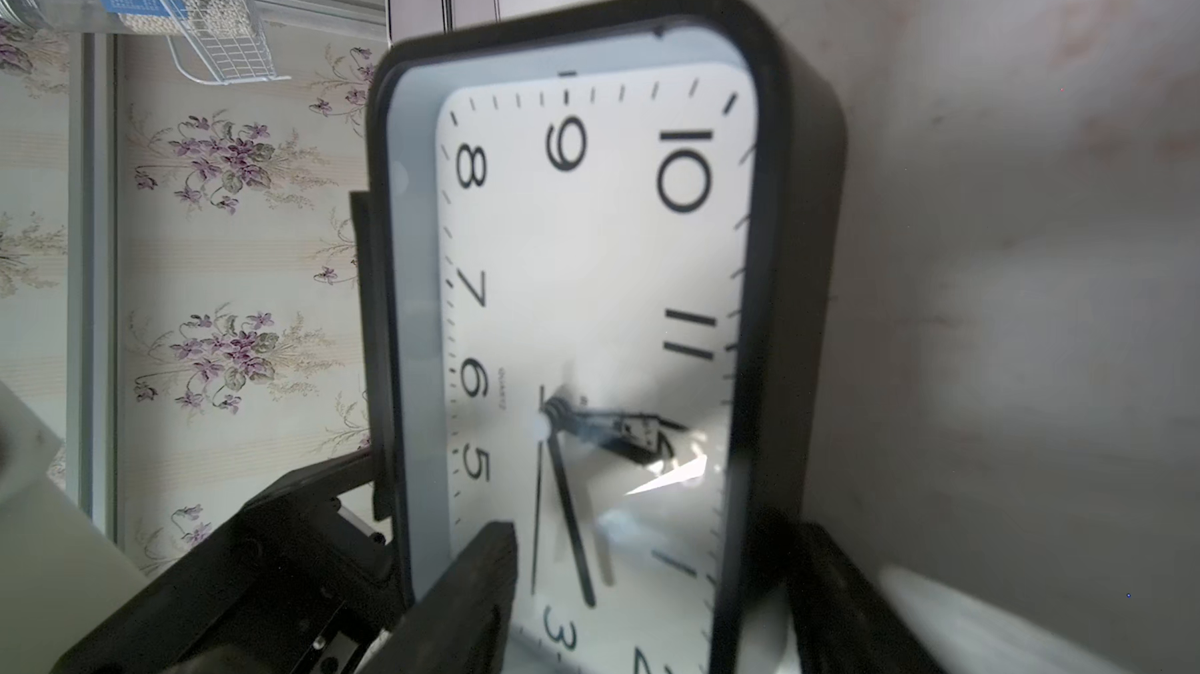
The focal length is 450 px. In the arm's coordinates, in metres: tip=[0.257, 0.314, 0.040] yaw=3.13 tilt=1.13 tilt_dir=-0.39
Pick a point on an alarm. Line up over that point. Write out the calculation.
Alarm: pixel (607, 151)
Spot straight below the gripper: (647, 547)
Error right in the picture ≈ -0.003 m
Error up in the picture ≈ 0.076 m
Picture right, in the arm's axes = (cos(yaw), sin(yaw)) = (cos(3.13), sin(3.13)) = (-1.000, 0.012)
Picture up, in the arm's axes = (-sin(yaw), cos(yaw)) = (-0.012, -1.000)
Move = error right * picture right + error up * picture up = -0.003 * (-1.000, 0.012) + 0.076 * (-0.012, -1.000) = (0.002, -0.076) m
Target = tip + move = (0.257, 0.314) + (0.002, -0.076) = (0.259, 0.238) m
Length of the move = sqrt(0.002^2 + (-0.076)^2) = 0.076 m
Lined up to begin with (within 0.02 m)? 0.076 >= 0.02, so no
